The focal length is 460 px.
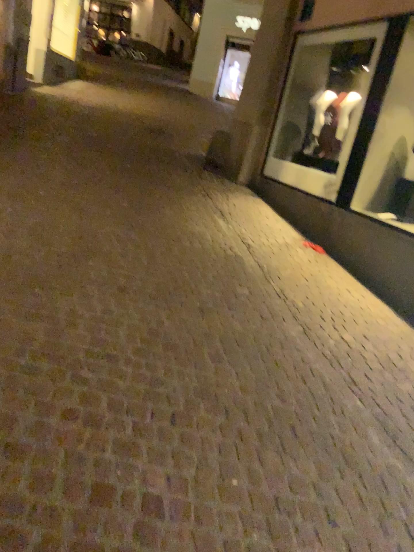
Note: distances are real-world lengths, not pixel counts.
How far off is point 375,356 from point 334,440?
105 centimetres

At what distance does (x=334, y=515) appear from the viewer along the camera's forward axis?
5.73 ft

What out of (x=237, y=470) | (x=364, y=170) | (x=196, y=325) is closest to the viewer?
(x=237, y=470)

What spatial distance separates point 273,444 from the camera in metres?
2.01

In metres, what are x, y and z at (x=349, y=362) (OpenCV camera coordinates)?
(0.90, 0.58, 2.89)

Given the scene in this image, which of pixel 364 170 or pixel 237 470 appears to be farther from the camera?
pixel 364 170

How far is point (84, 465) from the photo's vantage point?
1.59m

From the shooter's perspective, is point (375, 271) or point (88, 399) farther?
point (375, 271)

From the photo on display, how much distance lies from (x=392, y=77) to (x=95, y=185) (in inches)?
120

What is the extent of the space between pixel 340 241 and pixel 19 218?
3.03 m

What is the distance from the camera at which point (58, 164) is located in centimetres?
492

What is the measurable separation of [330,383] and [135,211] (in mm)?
2526

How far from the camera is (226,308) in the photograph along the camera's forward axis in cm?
310

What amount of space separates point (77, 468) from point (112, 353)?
722 millimetres

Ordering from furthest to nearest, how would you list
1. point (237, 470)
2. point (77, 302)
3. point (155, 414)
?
1. point (77, 302)
2. point (155, 414)
3. point (237, 470)

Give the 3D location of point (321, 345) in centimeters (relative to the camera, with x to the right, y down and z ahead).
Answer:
(75, 49, 300)

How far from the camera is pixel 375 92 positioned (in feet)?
14.8

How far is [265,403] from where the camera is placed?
226 centimetres

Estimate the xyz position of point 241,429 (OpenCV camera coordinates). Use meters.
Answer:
(0.16, 0.71, 2.03)

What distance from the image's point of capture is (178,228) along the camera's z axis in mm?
4285

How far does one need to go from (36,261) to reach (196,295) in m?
1.06

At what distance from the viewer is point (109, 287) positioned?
9.41 ft
